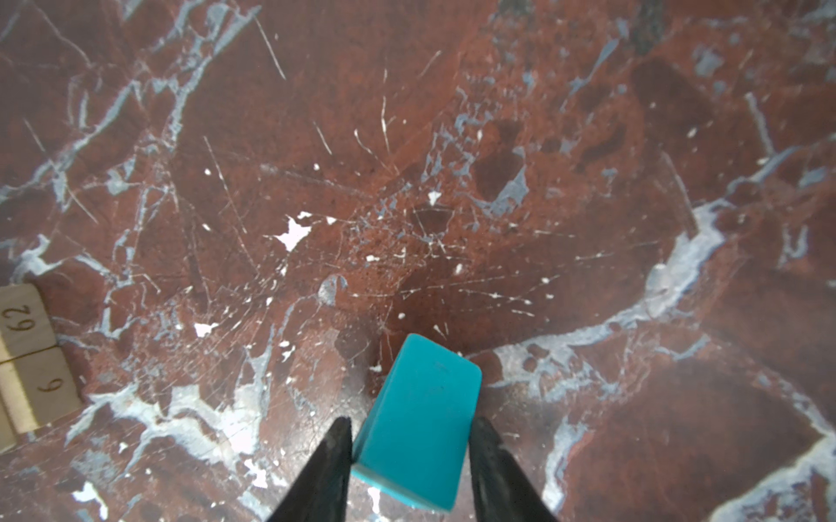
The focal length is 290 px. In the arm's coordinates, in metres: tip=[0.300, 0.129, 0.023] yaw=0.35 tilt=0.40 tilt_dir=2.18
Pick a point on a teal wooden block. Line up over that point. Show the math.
Teal wooden block: at (410, 443)
Where the gripper would land: (404, 431)
Offset right in the picture ≈ 0.002 m
Offset up in the picture ≈ 0.003 m
Picture right, in the arm's axes = (cos(yaw), sin(yaw)) = (cos(0.35), sin(0.35)) = (0.939, 0.343)
Picture up, in the arm's axes = (-sin(yaw), cos(yaw)) = (-0.343, 0.939)
Move = offset right × picture right + offset up × picture up = 0.002 × (0.939, 0.343) + 0.003 × (-0.343, 0.939) = (0.001, 0.004) m
New position = tip + move = (0.300, 0.129) + (0.001, 0.004) = (0.301, 0.133) m
Length of the move = √(0.001² + 0.004²) = 0.004 m
Lined up before moving (within 0.02 m)? 0.004 < 0.02, so yes
